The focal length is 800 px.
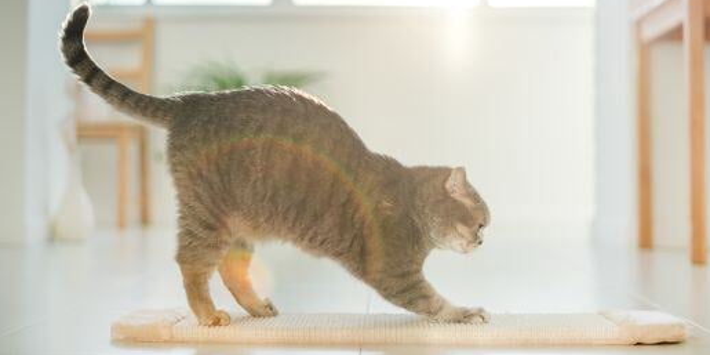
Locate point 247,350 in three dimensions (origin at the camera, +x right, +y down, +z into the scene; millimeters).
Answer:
(-176, 282, 1315)

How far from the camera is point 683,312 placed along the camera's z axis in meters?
1.71

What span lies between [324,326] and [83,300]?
76 centimetres

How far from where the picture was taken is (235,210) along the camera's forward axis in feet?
4.81

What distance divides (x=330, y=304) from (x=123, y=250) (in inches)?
62.7

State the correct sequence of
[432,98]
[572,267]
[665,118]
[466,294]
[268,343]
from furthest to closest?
1. [432,98]
2. [665,118]
3. [572,267]
4. [466,294]
5. [268,343]

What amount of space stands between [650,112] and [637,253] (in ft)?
2.08

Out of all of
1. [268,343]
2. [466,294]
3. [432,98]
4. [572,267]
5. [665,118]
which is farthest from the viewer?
[432,98]

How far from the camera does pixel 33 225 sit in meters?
3.46

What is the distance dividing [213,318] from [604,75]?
2.81 m

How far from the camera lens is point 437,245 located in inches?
58.9

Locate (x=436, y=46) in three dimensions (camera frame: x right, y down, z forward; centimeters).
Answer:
(51, -82, 498)

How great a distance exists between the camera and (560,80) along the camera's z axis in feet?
16.2

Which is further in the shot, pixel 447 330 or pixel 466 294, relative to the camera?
pixel 466 294

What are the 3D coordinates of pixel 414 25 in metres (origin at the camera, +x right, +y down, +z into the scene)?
(0.37, -0.95, 4.98)

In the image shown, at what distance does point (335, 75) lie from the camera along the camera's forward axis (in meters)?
4.98

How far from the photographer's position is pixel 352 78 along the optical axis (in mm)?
4990

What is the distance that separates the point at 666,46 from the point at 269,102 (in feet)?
7.95

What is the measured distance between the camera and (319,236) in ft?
4.85

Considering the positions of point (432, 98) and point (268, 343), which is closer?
point (268, 343)

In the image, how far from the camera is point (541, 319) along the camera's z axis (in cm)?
149

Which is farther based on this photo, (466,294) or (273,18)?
(273,18)

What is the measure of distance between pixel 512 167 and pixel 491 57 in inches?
27.4
